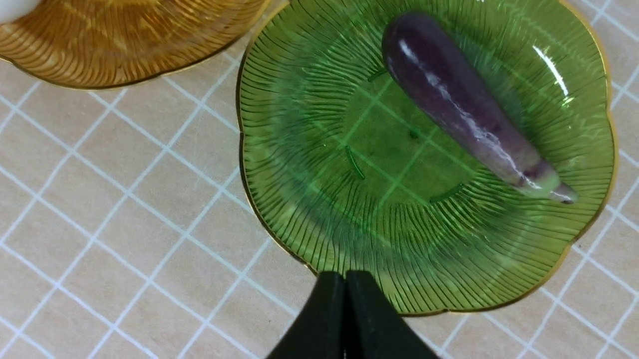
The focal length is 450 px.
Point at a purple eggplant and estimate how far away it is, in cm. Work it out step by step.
Location: (464, 109)
Endpoints: (392, 21), (530, 192)
Span in pixels = √((530 − 392)² + (192 − 21)²) = 220 px
Physical span ≈ 14.5 cm
Depth = focal length × physical span ÷ span in pixels = 450 × 14.5 ÷ 220 = 29.7 cm
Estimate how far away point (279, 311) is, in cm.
31.5
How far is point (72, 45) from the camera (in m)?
0.312
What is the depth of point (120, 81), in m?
0.305
